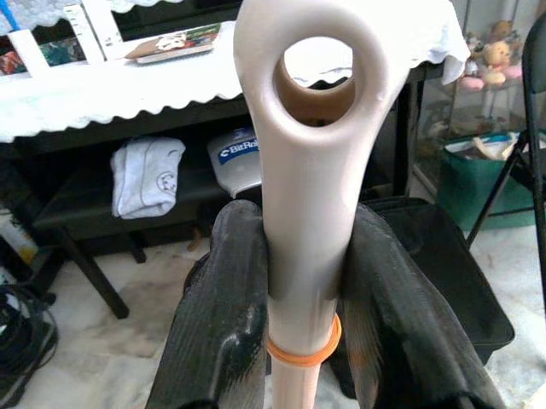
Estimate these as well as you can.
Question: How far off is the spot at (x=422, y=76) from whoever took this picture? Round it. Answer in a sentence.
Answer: Relative to the camera, the spot at (x=422, y=76) sits at a depth of 77 centimeters.

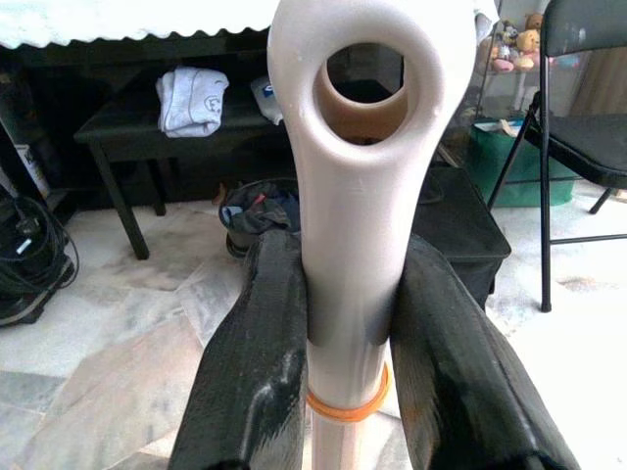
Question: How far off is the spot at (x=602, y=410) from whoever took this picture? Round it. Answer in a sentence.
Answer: Relative to the camera, the spot at (x=602, y=410) sits at a depth of 84 centimeters.

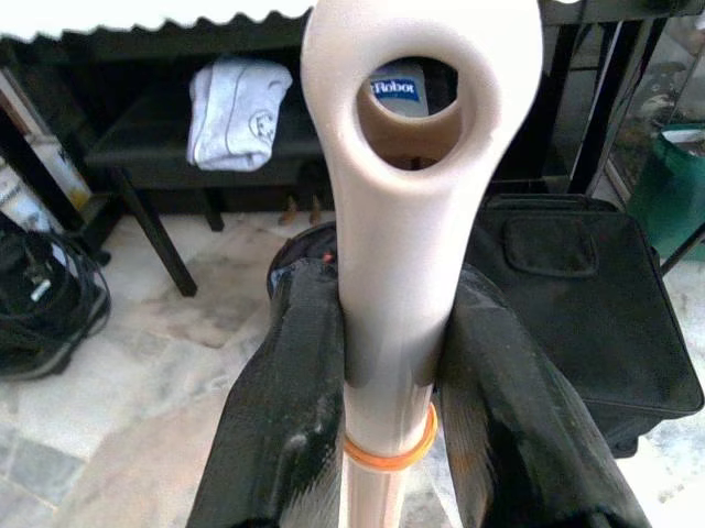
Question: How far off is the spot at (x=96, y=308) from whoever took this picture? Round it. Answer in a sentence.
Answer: Relative to the camera, the spot at (x=96, y=308) sits at a depth of 107 centimeters.

